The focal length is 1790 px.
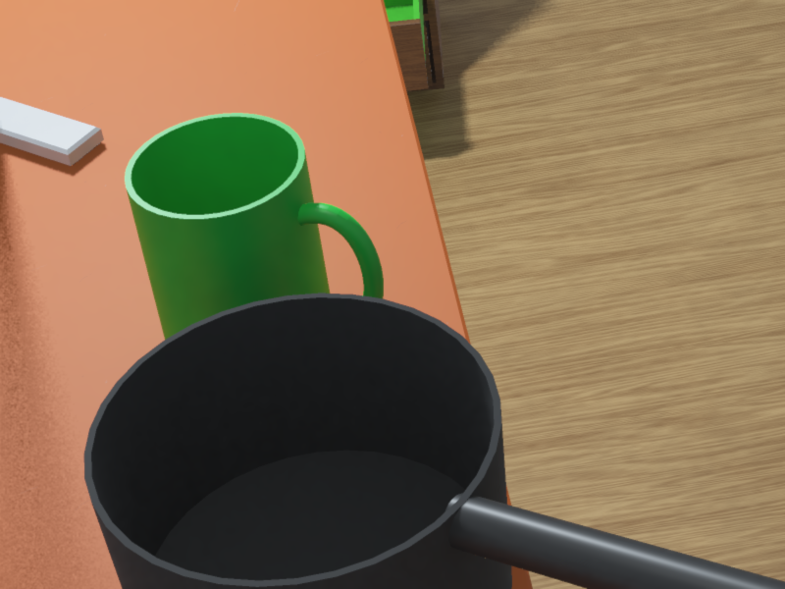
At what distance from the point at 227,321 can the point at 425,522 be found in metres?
0.13

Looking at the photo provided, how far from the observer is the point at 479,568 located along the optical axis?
710 millimetres

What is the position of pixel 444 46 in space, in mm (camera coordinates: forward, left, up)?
(2844, -82, 394)

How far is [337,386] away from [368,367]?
21mm

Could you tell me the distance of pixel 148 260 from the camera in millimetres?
850

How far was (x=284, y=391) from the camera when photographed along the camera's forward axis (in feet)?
2.68

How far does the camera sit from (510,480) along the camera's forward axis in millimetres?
2081

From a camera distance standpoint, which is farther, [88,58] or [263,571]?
[88,58]

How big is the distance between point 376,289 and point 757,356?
1.43 m

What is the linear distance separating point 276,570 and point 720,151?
1.86 meters

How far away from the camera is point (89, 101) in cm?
111.5

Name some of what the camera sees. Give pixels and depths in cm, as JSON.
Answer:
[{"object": "pot", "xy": [335, 464], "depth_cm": 83.3}]

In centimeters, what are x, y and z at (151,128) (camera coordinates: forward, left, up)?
(108.4, 14.6, 10.1)

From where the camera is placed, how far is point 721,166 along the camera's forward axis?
2.51 meters

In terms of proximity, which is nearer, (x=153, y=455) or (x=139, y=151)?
(x=153, y=455)

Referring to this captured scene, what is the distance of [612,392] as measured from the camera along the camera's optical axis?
7.144ft

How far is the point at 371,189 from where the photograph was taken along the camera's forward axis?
1007 millimetres

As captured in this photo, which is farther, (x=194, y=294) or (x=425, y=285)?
(x=425, y=285)
